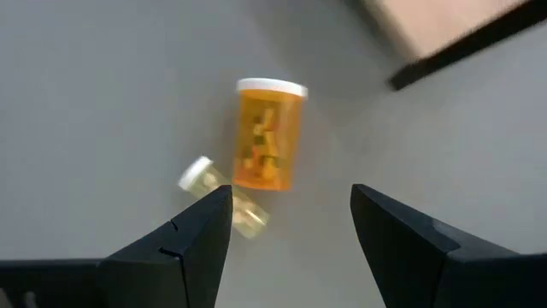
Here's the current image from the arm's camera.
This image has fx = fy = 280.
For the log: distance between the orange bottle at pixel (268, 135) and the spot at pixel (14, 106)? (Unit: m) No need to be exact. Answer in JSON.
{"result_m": 0.19}

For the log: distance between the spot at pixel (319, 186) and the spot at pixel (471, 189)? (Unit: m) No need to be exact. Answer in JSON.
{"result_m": 0.12}

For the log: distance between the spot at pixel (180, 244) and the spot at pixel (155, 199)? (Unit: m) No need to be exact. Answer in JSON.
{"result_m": 0.16}

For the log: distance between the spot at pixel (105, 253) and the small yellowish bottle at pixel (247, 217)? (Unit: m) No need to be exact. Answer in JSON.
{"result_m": 0.11}

